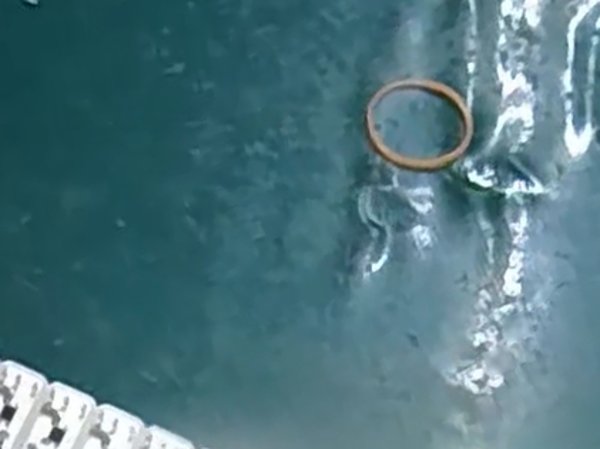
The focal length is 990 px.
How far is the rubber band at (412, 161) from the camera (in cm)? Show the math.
Opposite edges: (363, 125), (473, 125)
Real size ≈ 3.3 cm
Size in the image = 473 - 363 = 110 px
Distance from the camera = focal length * real size / size in the image = 990 * 3.3 / 110 = 29.7 cm
